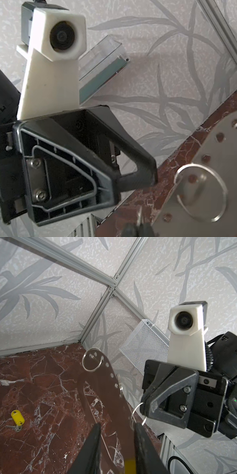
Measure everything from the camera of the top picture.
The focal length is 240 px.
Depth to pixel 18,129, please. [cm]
16.4 cm
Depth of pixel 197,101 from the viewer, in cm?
83.6 cm
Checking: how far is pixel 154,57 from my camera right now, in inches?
29.9 in
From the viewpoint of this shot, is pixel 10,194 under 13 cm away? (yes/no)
No
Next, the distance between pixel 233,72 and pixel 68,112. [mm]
801 mm
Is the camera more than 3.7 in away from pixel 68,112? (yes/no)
Yes
